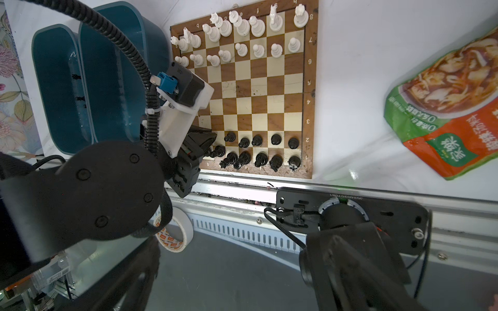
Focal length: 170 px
### If the snack packet at x=444, y=107 drifted to the left in the image, would it gain clearance from the tape roll at x=172, y=234?
No

### If the snack packet at x=444, y=107 started tipping sideways toward the tape roll at x=172, y=234, which side of the snack packet at x=444, y=107, left or right as the camera sees it, would need a brace?
Left

### If an editor dragged the two together until they overlapped, respecting occlusion by depth, which of the snack packet at x=444, y=107 or the tape roll at x=172, y=234 would stay fully visible?
The snack packet

### Does reaching the tape roll at x=172, y=234 with the camera take a longer move than reaching the snack packet at x=444, y=107?
Yes

